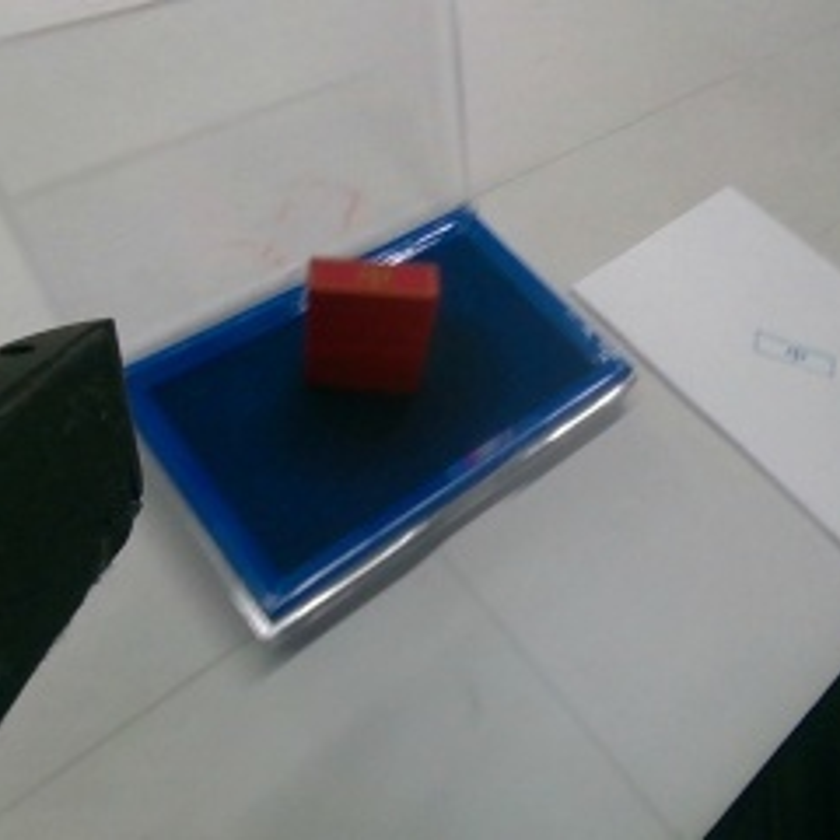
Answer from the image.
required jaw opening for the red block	3.2 cm.
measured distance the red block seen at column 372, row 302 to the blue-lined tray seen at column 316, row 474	4.9 cm.
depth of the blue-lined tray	20.3 cm.
